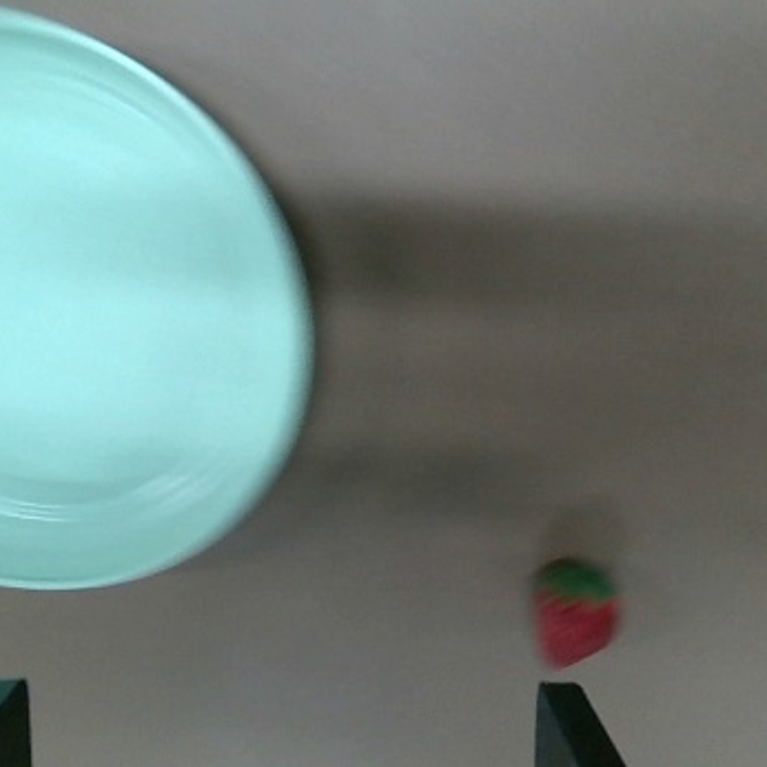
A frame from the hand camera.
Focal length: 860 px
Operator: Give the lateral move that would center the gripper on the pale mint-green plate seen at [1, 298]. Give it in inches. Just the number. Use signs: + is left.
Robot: 4.3
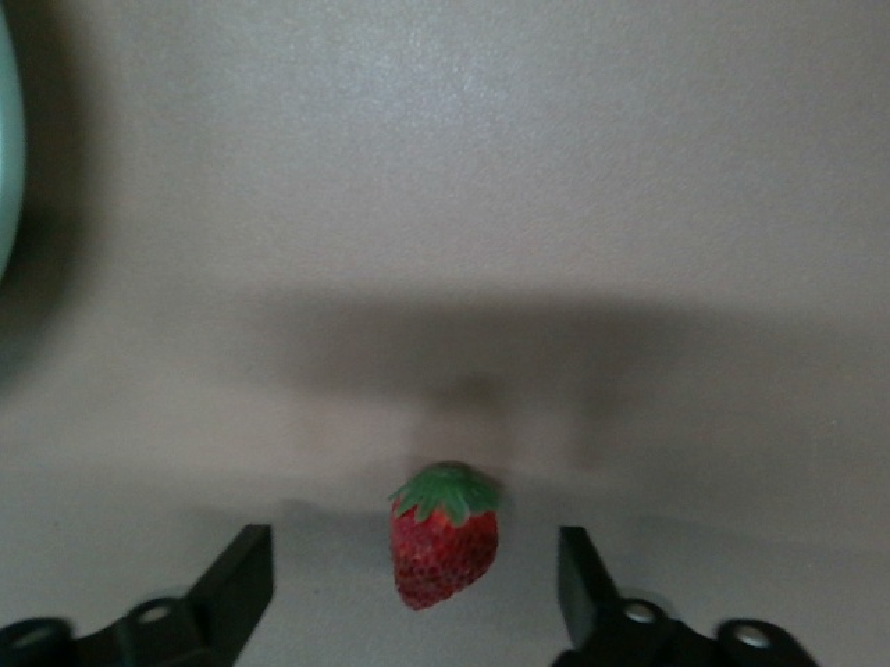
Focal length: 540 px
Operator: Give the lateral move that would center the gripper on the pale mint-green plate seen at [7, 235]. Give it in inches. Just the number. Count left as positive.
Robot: 3.6
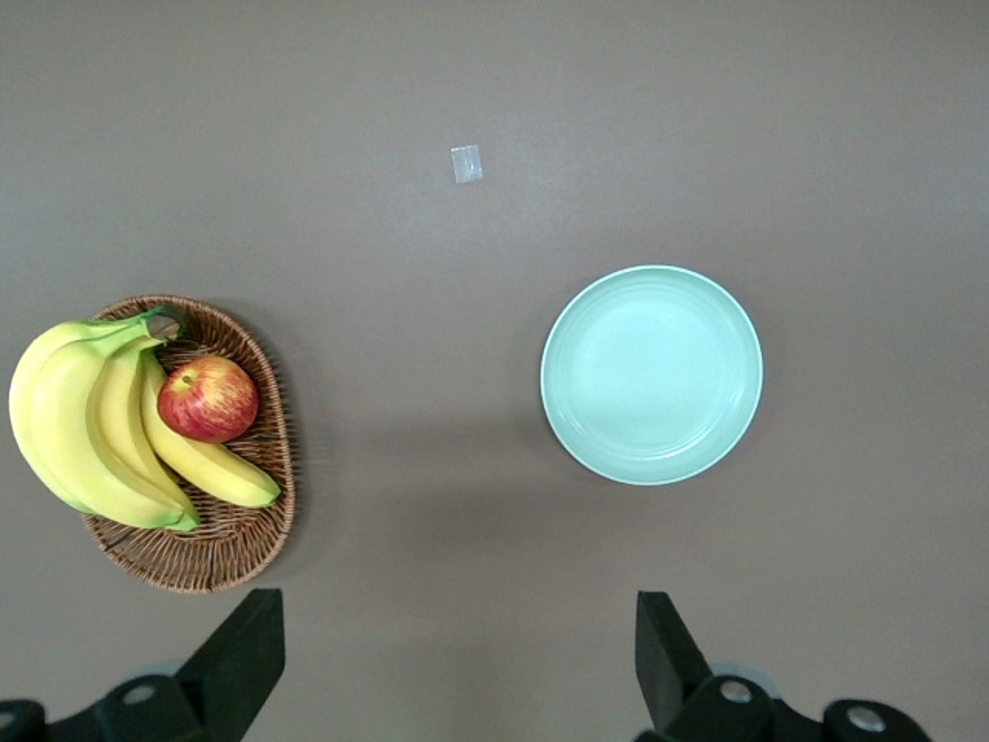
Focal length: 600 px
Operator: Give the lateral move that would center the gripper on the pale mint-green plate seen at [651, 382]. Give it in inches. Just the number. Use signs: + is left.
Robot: -5.9
